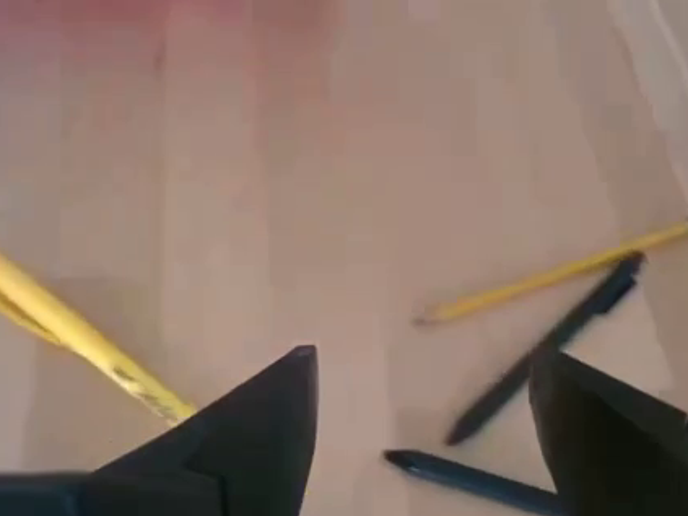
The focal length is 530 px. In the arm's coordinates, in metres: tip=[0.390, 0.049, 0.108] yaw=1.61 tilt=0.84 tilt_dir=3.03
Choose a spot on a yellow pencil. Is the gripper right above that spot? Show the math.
Yellow pencil: pixel (570, 267)
Spot straight below the gripper: (352, 464)
Gap right in the picture ≈ 0.108 m
Gap up in the picture ≈ 0.096 m
Picture right, in the arm's axes = (cos(yaw), sin(yaw)) = (cos(1.61), sin(1.61)) = (-0.039, 0.999)
Picture up, in the arm's axes = (-sin(yaw), cos(yaw)) = (-0.999, -0.039)
Move = gap right × picture right + gap up × picture up = 0.108 × (-0.039, 0.999) + 0.096 × (-0.999, -0.039) = (-0.100, 0.104) m
Target = tip + move = (0.390, 0.049) + (-0.100, 0.104) = (0.290, 0.153) m
Length of the move = √((-0.100)² + 0.104²) = 0.144 m
Lined up (within 0.02 m)? 0.144 ≥ 0.02, so no
